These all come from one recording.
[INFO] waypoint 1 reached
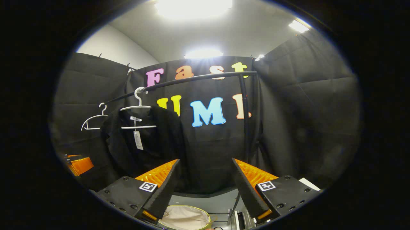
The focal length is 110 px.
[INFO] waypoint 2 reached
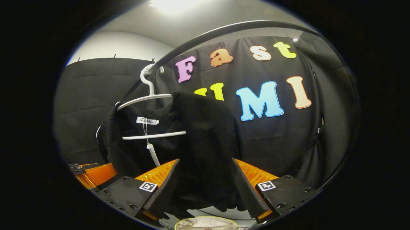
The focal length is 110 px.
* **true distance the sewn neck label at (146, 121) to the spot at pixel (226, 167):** 8.7in
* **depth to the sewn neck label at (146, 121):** 8.0in
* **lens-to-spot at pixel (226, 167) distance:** 8.4in
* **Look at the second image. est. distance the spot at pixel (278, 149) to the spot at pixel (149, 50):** 121.1in
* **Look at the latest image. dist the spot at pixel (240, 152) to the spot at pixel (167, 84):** 46.8in
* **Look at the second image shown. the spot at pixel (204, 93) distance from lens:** 35.6in
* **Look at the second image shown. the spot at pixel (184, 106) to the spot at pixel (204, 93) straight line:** 29.0in
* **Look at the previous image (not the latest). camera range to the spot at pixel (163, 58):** 101.4in
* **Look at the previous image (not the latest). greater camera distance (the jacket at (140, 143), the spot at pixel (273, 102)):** the spot at pixel (273, 102)
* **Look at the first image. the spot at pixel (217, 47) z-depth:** 88.7in
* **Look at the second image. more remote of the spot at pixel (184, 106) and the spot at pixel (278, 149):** the spot at pixel (278, 149)
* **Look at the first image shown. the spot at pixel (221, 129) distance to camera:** 38.7in
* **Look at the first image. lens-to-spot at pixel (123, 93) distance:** 42.4in
